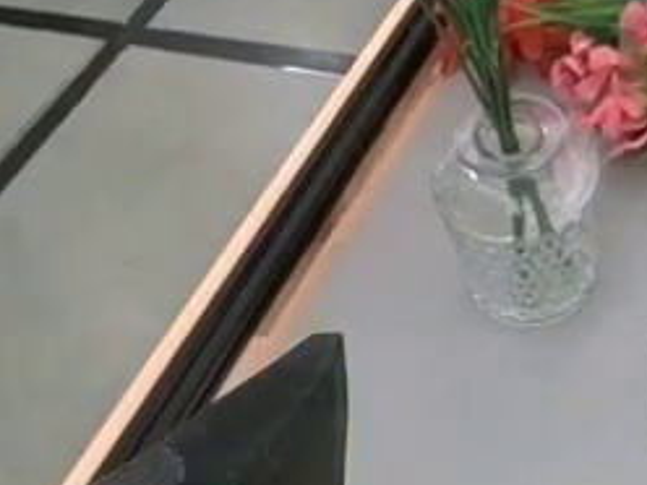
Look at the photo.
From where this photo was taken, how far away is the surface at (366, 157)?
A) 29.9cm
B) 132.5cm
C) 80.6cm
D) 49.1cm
D)
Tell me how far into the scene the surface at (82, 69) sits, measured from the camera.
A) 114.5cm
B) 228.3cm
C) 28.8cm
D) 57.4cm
B)
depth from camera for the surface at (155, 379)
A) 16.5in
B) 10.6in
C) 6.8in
A)
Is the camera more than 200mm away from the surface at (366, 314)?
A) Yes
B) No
A)
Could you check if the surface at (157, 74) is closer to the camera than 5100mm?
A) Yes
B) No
A)
